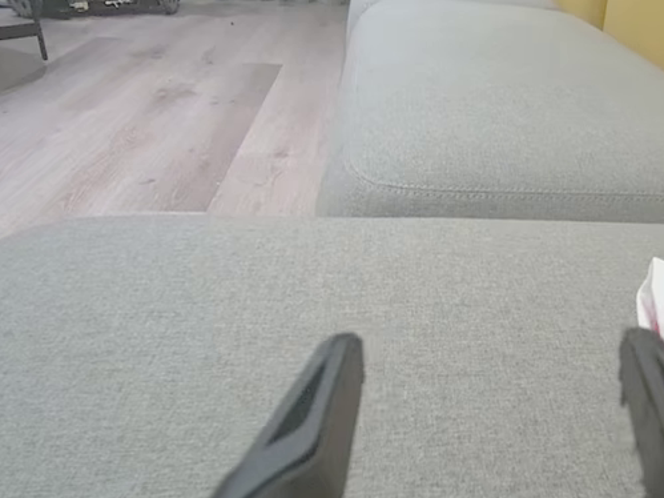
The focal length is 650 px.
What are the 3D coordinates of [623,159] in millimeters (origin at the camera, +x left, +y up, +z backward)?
(-307, 98, -651)

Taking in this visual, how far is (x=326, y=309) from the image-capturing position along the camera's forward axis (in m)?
0.36

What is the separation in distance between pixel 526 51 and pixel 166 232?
2.492ft

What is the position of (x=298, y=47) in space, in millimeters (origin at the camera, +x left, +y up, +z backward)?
(118, 810, -2773)

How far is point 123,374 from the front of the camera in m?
0.33

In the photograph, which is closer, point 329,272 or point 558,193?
point 329,272

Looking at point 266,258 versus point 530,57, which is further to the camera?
point 530,57

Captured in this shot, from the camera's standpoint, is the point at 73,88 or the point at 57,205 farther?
the point at 73,88

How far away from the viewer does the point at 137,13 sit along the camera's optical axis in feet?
10.63

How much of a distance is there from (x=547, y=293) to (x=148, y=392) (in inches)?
8.51

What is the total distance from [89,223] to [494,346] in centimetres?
32.6

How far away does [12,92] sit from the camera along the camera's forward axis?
2094 millimetres

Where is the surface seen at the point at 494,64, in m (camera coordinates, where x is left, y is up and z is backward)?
(-0.235, 0.270, -0.939)

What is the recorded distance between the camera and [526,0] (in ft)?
5.61

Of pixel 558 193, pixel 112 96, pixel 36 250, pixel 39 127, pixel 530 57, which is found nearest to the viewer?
pixel 36 250

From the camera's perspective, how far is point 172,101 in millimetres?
2041

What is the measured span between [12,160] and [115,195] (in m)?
0.32

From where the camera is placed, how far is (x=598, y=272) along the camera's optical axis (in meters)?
0.39

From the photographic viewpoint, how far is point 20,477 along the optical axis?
0.921 feet

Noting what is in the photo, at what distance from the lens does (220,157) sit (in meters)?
1.65

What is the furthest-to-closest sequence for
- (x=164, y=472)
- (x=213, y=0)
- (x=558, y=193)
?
(x=213, y=0)
(x=558, y=193)
(x=164, y=472)

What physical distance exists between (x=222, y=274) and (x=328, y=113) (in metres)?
1.63

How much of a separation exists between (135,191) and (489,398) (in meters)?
1.28
